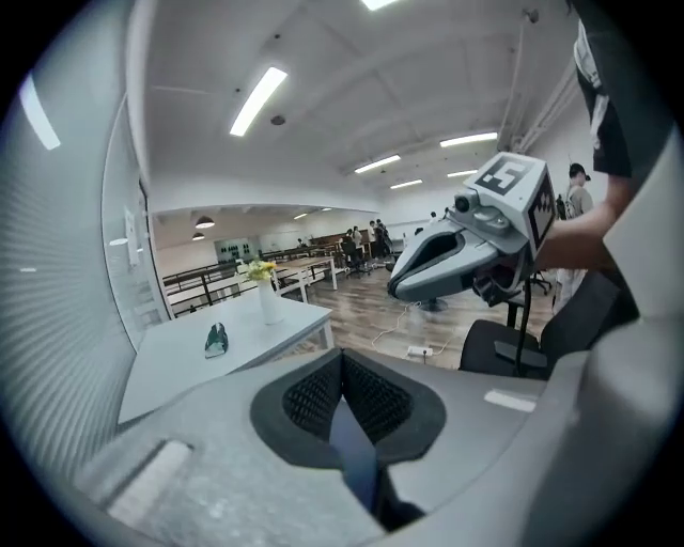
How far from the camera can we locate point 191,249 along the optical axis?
3.835 meters

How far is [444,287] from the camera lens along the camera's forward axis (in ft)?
0.440

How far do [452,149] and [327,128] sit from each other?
3.895 meters

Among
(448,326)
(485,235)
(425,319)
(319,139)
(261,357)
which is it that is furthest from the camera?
(319,139)

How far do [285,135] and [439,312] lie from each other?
14.843 ft

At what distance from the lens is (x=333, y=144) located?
11.605 feet

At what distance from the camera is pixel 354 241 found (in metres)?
4.238

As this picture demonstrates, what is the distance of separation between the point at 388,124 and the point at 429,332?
14.105 ft

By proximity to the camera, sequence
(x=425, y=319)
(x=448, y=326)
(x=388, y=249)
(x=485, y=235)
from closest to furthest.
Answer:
1. (x=485, y=235)
2. (x=448, y=326)
3. (x=425, y=319)
4. (x=388, y=249)

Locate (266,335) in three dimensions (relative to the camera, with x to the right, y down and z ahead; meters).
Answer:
(-0.338, 0.296, 0.669)

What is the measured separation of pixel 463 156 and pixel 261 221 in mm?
7410

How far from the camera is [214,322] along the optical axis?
833mm

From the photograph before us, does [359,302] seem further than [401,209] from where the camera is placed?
No

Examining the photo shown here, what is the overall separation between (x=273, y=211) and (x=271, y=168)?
6.482 feet

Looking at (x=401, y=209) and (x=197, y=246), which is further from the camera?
(x=401, y=209)

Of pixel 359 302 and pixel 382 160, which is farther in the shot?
pixel 382 160

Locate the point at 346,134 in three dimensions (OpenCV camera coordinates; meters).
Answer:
(0.148, -3.303, 3.164)

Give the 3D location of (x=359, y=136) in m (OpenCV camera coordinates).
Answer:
(0.472, -3.369, 3.289)

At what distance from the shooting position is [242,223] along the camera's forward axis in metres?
4.518

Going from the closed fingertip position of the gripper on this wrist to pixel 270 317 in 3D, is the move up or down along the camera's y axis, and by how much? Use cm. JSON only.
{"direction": "down", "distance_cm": 18.3}

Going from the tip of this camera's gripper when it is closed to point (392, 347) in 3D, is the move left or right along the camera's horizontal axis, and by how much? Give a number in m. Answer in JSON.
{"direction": "right", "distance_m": 0.525}

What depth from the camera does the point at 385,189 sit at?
6.327 metres

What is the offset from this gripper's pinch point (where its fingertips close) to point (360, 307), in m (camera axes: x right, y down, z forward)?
(0.319, 0.530, 2.460)

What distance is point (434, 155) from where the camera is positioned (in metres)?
4.121

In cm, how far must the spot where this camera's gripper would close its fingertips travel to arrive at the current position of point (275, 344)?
61.5

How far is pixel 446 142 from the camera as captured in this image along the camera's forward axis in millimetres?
2392

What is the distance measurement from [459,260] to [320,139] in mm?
4512
